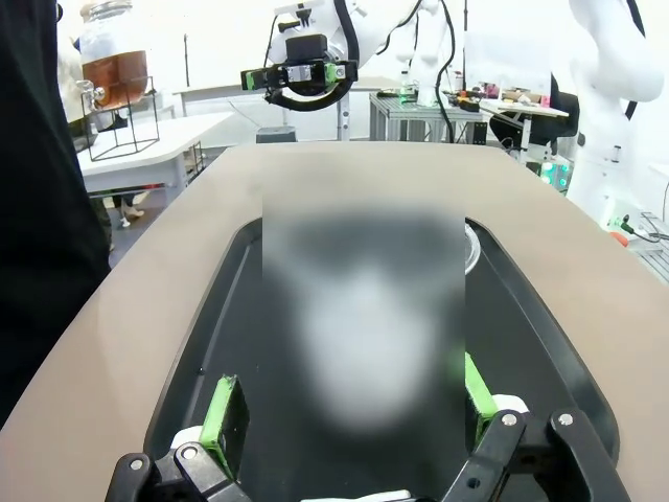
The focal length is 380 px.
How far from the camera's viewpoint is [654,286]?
319 mm

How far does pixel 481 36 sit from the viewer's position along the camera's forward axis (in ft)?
6.46

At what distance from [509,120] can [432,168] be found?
2.06 m

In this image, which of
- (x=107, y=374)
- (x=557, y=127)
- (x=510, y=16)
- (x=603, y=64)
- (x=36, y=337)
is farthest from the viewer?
(x=510, y=16)

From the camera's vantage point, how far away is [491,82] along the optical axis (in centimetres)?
209.8

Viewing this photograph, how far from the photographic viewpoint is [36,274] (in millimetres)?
259

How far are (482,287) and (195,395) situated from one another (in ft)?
0.81

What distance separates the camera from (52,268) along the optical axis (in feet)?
0.92

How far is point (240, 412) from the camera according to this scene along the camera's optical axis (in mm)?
124

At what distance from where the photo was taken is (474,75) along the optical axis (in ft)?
7.16

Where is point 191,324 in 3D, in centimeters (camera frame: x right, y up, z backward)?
(-10.8, -3.8, -25.3)

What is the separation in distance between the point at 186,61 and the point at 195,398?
13.070 ft

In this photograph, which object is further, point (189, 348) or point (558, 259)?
point (558, 259)

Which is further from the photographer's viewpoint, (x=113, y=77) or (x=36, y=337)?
(x=113, y=77)

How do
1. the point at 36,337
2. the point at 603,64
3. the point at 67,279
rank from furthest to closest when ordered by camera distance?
the point at 603,64, the point at 67,279, the point at 36,337

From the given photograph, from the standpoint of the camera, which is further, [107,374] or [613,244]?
[613,244]

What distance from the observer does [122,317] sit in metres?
0.28

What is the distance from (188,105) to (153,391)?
3.83m

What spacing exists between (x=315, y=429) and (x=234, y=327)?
10.7 centimetres

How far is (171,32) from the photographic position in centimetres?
300.9

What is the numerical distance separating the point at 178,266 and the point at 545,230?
0.42 metres

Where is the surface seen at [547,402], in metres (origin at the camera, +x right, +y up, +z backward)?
(0.132, -0.084, -0.210)

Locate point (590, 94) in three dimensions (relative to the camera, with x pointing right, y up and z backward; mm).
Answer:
(476, 342, -560)
